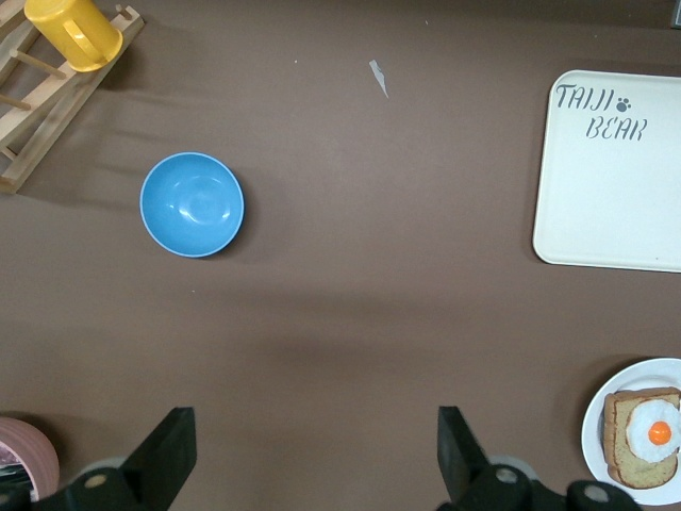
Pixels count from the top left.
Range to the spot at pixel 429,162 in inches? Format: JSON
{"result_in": 22.5}
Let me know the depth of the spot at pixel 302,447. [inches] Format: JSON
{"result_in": 24.4}
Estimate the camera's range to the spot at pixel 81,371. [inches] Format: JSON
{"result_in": 24.0}
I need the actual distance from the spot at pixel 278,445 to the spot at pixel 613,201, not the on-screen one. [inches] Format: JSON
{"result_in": 23.6}
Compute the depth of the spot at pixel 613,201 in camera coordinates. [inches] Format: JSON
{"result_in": 22.6}
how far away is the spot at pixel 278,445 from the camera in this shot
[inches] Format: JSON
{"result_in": 24.4}
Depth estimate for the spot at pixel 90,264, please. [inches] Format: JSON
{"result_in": 23.3}
